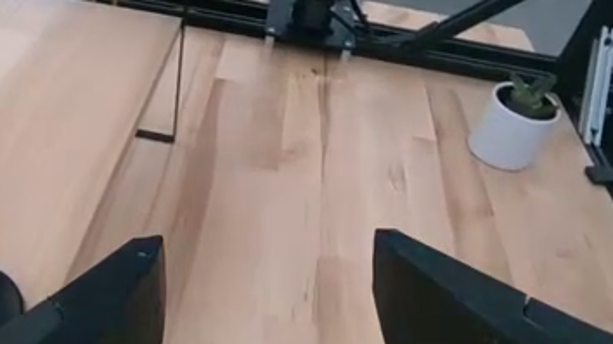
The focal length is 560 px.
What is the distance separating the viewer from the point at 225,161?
0.592 meters

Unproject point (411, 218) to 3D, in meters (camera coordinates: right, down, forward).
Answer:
(0.103, 0.047, 0.594)

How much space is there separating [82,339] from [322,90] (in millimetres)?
681

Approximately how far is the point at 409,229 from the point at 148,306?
513 mm

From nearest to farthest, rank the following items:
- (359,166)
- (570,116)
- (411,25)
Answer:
(359,166)
(570,116)
(411,25)

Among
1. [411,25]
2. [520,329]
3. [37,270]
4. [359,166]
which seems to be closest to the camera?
[520,329]

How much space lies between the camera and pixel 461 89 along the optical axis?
806mm

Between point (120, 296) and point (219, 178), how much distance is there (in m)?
0.501

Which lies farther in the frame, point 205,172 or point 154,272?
point 205,172

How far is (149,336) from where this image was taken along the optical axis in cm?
8.7

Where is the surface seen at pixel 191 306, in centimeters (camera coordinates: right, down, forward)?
(-9.6, 11.1, 45.5)

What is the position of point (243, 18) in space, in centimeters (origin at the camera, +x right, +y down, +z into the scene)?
(-9.3, -22.2, 79.9)

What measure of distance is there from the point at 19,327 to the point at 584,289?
59.9cm

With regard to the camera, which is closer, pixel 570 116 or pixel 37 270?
pixel 37 270

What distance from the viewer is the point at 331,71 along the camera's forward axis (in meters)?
0.770

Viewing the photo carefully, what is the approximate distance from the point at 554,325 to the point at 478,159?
64.4cm

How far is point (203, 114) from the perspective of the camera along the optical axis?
0.641m

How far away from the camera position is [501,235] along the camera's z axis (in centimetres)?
60.6

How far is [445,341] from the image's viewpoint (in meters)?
0.083

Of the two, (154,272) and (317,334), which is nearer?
(154,272)

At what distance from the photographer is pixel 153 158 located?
57.1 cm

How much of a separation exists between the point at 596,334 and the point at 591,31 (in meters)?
0.816

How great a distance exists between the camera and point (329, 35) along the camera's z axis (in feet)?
2.617
